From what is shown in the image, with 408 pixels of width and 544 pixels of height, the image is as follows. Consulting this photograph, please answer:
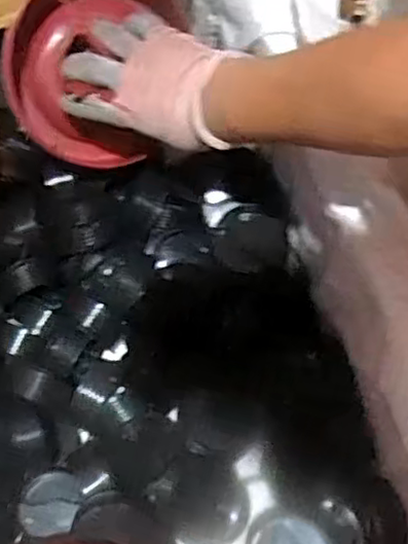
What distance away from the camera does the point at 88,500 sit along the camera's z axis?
1.645 ft

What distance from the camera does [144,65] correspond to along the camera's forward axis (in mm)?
546

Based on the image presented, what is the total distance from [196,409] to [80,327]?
4.85 inches

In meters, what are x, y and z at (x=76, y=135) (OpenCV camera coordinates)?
(-0.118, -0.121, 0.620)

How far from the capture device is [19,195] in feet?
2.016

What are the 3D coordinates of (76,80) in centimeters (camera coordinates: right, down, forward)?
(-10.5, -15.2, 56.0)

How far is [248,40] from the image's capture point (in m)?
0.614

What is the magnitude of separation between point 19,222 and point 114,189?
99mm

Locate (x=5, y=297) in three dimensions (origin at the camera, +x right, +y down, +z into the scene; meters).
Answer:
(-0.174, 0.023, 0.572)

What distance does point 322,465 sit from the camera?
0.557m

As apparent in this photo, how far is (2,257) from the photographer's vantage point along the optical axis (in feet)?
1.986

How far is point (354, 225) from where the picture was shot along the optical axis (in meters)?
0.508

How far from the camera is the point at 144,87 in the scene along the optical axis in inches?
21.43

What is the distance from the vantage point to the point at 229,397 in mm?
569
